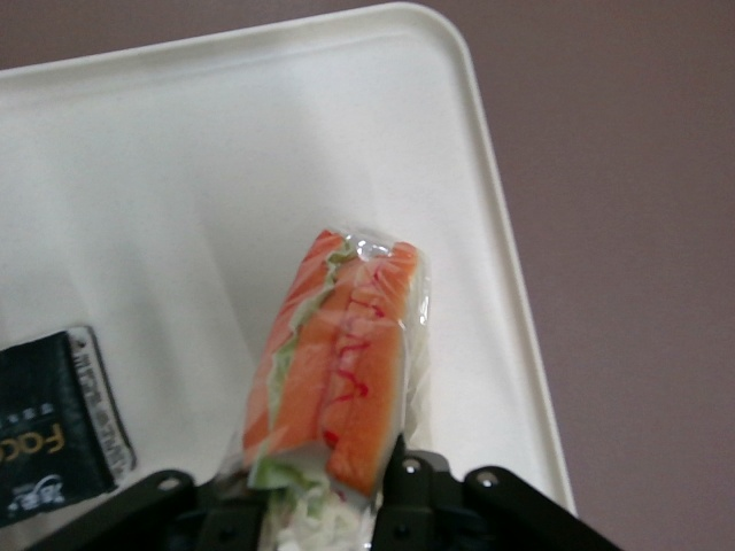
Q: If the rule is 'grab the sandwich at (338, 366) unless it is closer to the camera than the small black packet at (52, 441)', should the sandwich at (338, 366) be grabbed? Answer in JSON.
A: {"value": "no"}
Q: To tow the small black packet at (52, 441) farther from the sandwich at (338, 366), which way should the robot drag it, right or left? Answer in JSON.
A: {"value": "left"}
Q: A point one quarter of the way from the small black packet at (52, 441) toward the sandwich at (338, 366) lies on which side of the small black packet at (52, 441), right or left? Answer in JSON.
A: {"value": "right"}
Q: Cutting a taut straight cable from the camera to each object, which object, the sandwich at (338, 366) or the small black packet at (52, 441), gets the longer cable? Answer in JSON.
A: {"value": "the small black packet"}
